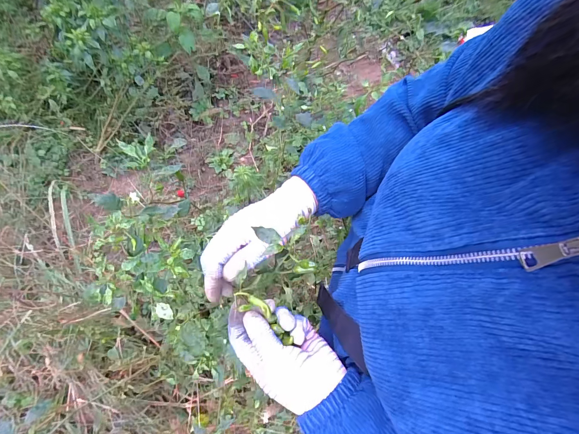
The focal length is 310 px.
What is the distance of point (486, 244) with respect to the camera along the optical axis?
0.172 m

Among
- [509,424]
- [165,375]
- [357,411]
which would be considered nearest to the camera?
[509,424]

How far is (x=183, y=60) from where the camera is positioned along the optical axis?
5.161ft

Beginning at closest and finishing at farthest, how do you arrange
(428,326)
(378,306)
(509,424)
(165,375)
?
(509,424) < (428,326) < (378,306) < (165,375)

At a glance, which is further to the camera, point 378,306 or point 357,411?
point 357,411

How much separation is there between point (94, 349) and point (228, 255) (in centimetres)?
97.9

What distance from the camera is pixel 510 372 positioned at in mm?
154

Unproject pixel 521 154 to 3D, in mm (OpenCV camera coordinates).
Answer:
(136, -36, 179)

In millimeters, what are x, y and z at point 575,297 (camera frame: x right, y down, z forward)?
(127, 36, 136)

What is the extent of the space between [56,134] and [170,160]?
46.7 centimetres

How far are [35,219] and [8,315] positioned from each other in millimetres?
360

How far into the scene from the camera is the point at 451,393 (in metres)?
0.177

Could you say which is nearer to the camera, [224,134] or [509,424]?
[509,424]

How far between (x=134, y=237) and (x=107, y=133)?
132.7cm

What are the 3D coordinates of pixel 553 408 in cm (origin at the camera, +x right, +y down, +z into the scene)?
(11.8, 8.6, 13.7)

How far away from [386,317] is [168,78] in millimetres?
1769

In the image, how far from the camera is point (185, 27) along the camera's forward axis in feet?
4.262

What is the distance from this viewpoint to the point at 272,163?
4.962ft

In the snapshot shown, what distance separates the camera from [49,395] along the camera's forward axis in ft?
3.529

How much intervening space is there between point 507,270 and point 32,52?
7.073 ft

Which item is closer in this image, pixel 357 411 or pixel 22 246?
pixel 357 411

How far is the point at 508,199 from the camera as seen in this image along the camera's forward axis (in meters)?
0.176

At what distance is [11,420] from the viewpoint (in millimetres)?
1031
